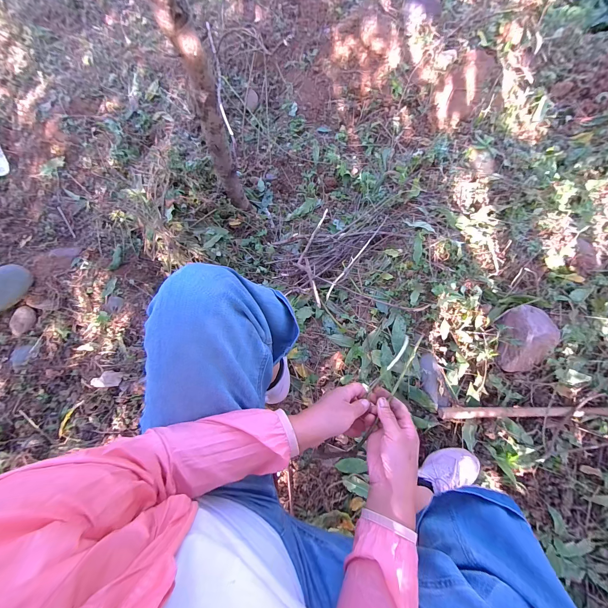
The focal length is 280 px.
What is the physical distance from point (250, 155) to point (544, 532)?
4.674ft

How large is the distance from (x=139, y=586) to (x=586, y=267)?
1.139 m

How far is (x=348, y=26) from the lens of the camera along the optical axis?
105.5 centimetres

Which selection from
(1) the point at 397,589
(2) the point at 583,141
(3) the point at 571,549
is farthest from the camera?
(2) the point at 583,141

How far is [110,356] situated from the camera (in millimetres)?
810

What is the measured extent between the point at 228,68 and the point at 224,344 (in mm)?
1265

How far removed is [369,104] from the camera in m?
1.066

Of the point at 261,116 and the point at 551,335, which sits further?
the point at 261,116

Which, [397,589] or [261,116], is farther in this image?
[261,116]

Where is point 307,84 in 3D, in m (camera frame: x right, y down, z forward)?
(0.014, -0.872, 1.116)

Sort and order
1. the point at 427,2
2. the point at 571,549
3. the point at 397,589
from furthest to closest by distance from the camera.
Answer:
the point at 427,2, the point at 571,549, the point at 397,589

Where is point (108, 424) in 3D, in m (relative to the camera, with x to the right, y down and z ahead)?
(-0.521, 0.321, 0.752)

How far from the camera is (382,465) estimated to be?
37.9 cm

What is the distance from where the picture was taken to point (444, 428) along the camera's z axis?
73.5 centimetres

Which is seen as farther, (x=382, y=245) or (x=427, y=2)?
(x=427, y=2)

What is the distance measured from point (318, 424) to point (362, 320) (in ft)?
1.448

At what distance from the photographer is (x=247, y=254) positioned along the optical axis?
99.1cm

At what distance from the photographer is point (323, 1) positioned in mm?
1082

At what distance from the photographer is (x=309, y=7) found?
1.099 metres

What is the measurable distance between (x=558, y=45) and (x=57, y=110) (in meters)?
1.860

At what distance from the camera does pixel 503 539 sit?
43.9 cm

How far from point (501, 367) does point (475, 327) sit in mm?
124

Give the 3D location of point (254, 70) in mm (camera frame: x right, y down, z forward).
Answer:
(-197, -933, 1126)
